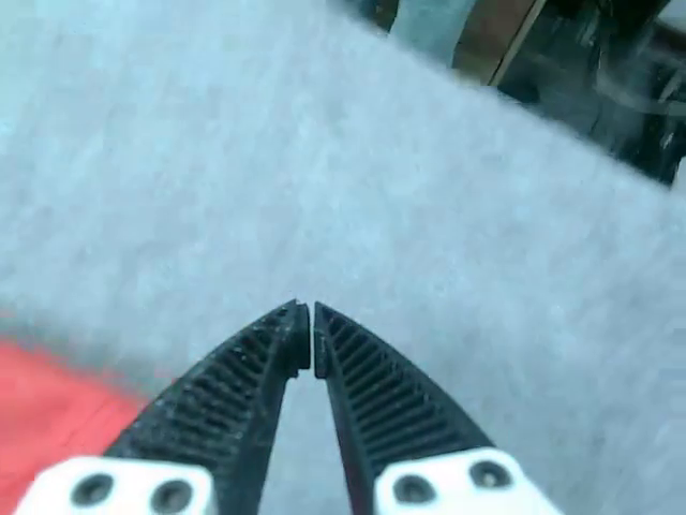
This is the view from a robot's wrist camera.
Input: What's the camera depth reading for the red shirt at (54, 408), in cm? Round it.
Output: Close to 18 centimetres.
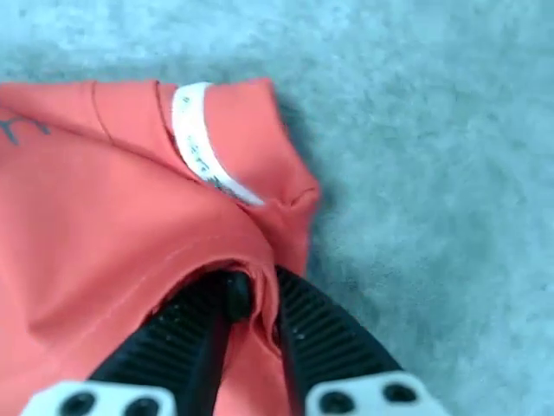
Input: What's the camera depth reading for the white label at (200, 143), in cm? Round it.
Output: Close to 12 centimetres.
